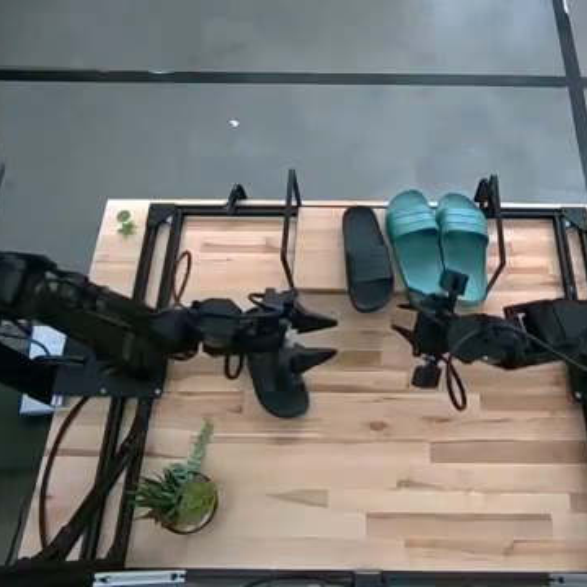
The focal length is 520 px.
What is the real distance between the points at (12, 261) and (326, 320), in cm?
46.4
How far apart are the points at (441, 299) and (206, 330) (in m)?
0.344
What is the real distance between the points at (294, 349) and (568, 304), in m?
0.396
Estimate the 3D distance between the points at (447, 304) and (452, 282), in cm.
3.8
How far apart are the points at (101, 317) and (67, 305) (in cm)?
5.3
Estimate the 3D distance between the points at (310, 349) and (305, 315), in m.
0.085
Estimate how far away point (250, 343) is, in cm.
82.9
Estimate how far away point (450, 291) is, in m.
0.757
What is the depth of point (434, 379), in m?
0.772
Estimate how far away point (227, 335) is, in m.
0.779
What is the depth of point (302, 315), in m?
0.887
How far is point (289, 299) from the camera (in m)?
0.892
